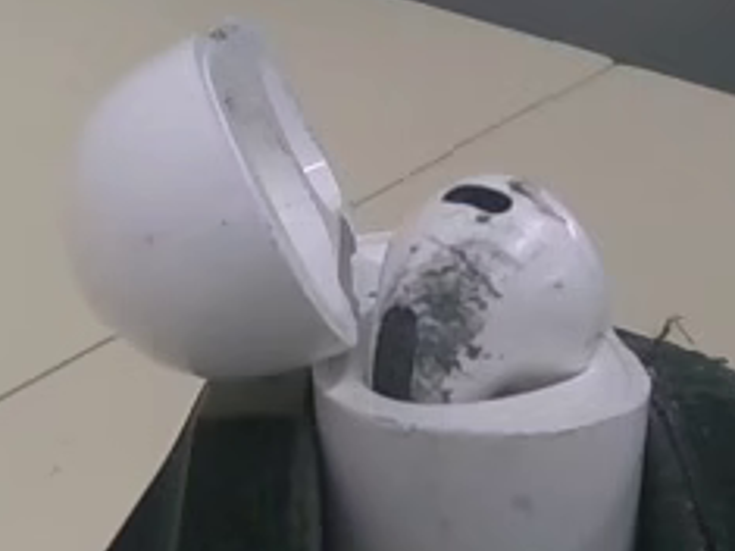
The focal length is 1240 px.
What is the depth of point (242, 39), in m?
0.076
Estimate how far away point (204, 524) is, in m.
0.066
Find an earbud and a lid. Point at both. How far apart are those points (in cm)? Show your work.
Earbud: at (495, 298), depth ~ 7.2 cm
Lid: at (211, 242), depth ~ 7.0 cm
Gap in the image plane ~ 1.7 cm
Depth gap = 7.2 - 7.0 = 0.2 cm
Distance = sqrt(gap in the image plane**2 + depth gap**2) = sqrt(1.7**2 + 0.2**2) = 1.7 cm
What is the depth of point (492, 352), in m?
0.072
